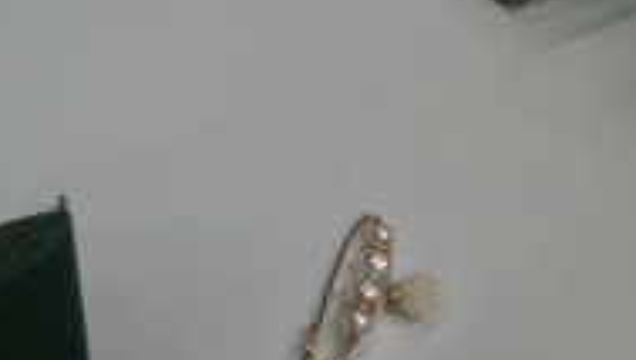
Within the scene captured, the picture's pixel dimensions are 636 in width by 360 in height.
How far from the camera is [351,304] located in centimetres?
18.4

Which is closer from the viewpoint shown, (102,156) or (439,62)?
(102,156)

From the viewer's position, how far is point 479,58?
0.981 ft

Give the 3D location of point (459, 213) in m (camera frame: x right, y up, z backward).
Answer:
(0.045, -0.011, -0.228)

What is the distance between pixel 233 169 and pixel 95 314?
6.1 centimetres

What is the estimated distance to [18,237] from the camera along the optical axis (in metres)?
0.08

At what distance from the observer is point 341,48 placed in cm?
27.3

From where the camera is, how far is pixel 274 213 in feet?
0.67

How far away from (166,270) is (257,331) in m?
0.03

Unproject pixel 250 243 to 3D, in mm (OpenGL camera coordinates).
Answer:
(-17, -17, -195)

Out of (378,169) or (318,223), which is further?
(378,169)

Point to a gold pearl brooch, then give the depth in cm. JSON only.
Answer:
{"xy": [365, 301], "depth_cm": 18.4}

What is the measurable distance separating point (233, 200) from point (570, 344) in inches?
4.08

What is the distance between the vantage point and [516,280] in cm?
21.5

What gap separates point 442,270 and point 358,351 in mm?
42

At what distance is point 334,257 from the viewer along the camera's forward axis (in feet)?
0.66

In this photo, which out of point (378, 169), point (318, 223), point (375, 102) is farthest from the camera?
point (375, 102)

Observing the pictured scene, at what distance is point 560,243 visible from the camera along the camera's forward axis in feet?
0.76
